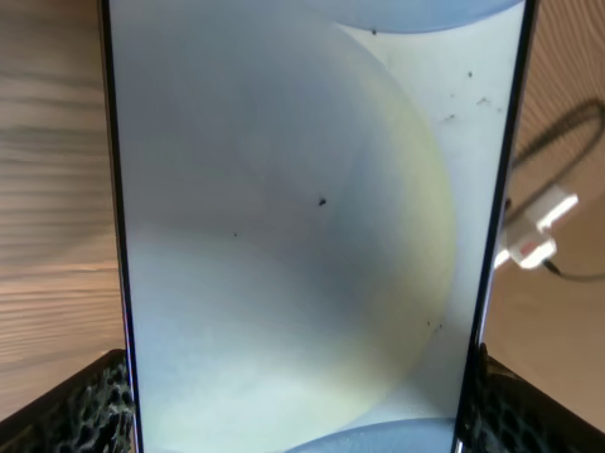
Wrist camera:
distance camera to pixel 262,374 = 8.9 centimeters
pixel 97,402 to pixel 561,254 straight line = 97.1 centimeters
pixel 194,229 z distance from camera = 8.1 centimeters
